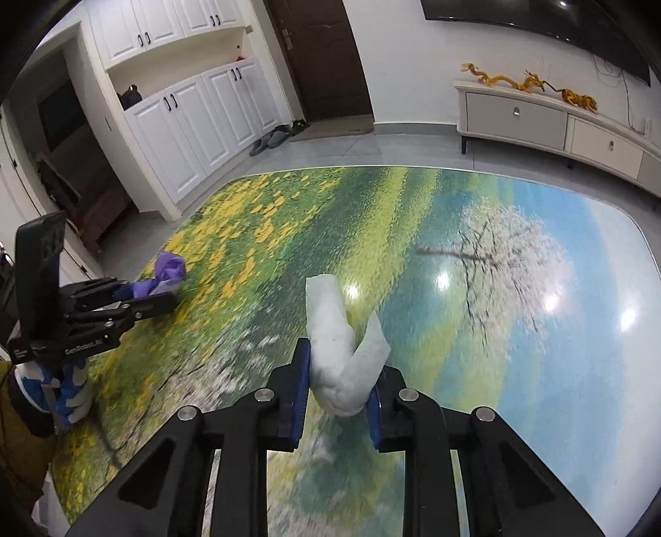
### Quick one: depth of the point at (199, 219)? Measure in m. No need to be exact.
0.32

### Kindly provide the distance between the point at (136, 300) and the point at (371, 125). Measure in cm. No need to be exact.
208

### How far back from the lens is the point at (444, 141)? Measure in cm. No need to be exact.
132

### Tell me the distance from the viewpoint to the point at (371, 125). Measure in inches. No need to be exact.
69

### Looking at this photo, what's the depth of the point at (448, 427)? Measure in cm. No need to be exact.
6

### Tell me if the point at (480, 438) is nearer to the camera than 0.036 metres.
Nope

